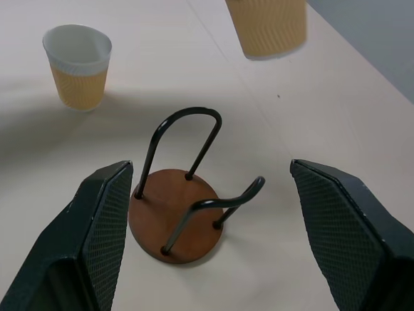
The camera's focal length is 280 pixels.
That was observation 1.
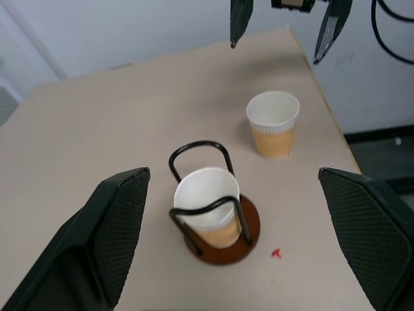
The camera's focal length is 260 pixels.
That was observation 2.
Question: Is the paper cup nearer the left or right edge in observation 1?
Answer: left

